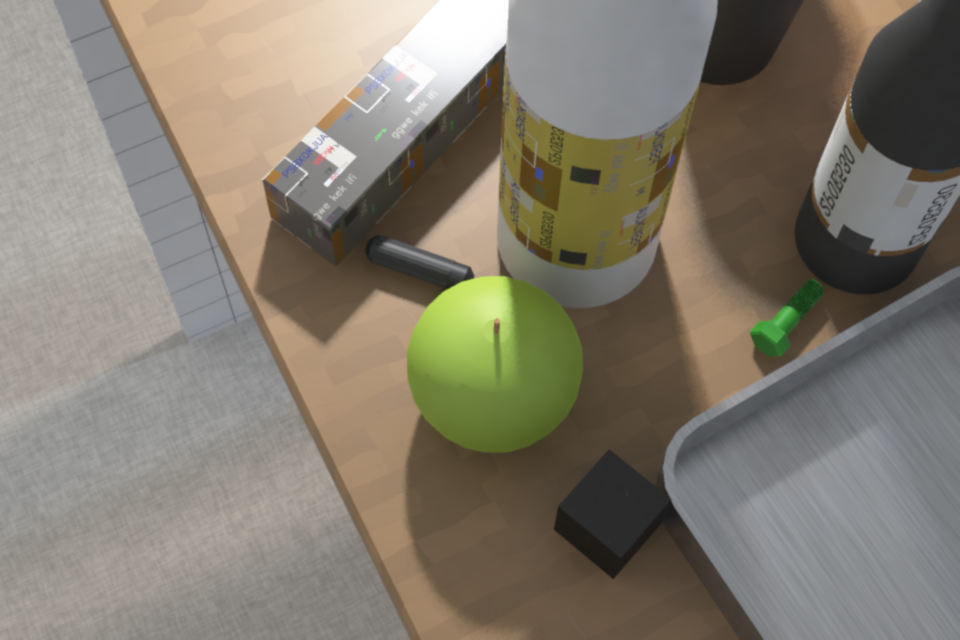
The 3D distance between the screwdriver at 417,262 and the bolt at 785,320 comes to 16.9 cm.
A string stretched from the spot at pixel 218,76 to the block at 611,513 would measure 30.0 cm.
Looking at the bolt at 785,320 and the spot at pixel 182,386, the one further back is the spot at pixel 182,386.
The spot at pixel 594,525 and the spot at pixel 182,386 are 113.3 cm apart.
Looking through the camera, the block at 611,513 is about 63.9 cm away.
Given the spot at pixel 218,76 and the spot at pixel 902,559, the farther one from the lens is the spot at pixel 218,76.
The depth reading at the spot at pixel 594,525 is 63.7 cm.
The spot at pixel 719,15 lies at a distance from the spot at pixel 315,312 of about 22.9 cm.
